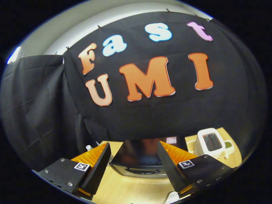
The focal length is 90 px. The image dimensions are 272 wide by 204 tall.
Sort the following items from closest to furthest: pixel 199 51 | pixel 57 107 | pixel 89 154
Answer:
pixel 89 154, pixel 199 51, pixel 57 107

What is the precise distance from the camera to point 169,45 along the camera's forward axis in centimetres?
49.0

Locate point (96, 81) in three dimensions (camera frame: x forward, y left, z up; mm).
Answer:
(766, 353, 216)

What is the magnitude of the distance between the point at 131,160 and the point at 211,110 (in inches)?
26.40

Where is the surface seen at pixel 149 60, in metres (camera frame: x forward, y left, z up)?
(0.566, -0.097, 0.322)

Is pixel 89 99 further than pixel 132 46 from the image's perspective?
Yes

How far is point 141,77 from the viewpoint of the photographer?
627 mm

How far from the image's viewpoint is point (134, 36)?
53.5 cm

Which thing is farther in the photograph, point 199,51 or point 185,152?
point 199,51

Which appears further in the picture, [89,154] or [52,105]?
[52,105]

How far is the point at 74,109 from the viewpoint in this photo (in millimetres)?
919

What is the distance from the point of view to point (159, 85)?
1.981 ft

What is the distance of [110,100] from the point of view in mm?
780

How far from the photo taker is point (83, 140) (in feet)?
2.773

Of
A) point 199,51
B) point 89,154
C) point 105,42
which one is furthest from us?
point 105,42

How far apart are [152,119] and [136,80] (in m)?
0.365

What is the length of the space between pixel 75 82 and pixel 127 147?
0.943 meters

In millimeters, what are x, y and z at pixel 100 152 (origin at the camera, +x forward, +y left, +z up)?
(102, 47, -78)

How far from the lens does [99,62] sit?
69.7 cm

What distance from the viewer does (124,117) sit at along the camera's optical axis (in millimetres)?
793

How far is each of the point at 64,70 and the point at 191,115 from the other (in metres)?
1.521

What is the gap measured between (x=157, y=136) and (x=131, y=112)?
0.339m

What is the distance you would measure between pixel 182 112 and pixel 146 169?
0.511 meters
